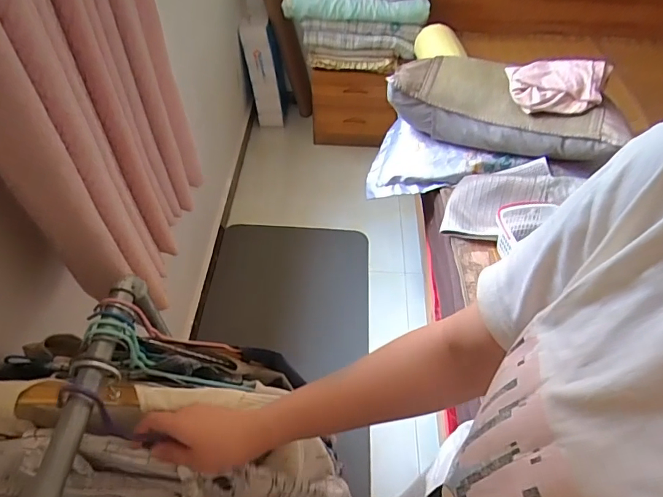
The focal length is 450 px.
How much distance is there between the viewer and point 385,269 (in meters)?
1.78

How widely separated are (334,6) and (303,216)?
0.81 meters

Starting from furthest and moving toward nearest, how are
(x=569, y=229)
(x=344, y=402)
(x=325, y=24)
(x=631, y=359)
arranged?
(x=325, y=24)
(x=344, y=402)
(x=569, y=229)
(x=631, y=359)

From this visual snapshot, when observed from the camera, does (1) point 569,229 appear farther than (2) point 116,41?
No

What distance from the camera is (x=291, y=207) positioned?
1.86 meters

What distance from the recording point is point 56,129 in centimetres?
46.8

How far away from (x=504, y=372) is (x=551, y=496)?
86mm

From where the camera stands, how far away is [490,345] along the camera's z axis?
0.39m

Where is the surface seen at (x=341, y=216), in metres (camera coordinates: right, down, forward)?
(0.042, -0.133, 1.850)

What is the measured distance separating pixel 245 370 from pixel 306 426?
17.0 centimetres

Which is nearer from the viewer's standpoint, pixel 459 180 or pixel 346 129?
pixel 459 180

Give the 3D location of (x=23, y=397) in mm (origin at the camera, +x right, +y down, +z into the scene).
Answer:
(-340, 164, 495)

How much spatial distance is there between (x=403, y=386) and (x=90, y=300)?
56.6 centimetres

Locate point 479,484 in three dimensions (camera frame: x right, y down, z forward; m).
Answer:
(0.097, 0.155, 0.294)

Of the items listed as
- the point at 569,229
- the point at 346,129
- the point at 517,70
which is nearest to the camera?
the point at 569,229

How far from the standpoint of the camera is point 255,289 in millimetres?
1840

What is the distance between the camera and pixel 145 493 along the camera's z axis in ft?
2.18

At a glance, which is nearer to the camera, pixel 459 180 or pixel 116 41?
pixel 116 41

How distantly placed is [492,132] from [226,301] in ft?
3.83

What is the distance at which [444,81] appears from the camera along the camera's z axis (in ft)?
4.15

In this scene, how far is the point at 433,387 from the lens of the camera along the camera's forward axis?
0.45 meters

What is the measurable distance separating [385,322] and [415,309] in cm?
14.0

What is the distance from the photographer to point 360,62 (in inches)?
73.04
